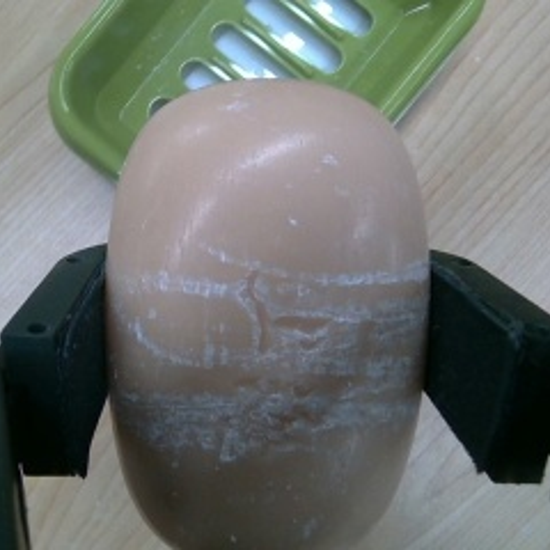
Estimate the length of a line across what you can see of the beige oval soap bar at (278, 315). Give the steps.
True size ≈ 4.8 cm
Edges: (108, 315), (425, 315)
Size in pixels = 425 − 108 = 317 px
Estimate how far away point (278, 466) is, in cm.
7.2
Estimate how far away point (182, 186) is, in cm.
6.8
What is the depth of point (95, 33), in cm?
14.6
